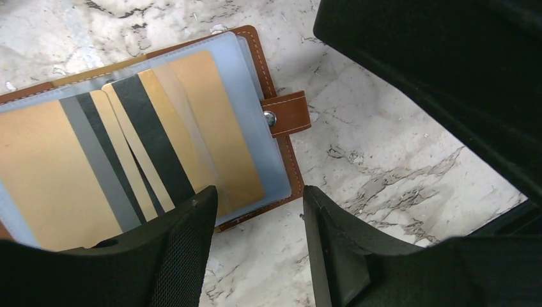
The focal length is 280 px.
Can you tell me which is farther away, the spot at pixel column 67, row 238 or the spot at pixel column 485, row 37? The spot at pixel column 67, row 238
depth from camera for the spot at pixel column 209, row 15 6 inches
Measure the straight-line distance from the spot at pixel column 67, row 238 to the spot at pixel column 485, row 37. 7 inches
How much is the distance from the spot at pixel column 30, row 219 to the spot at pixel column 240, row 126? 4 inches
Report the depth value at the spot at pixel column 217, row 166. 6 inches
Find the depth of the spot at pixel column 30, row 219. 5 inches
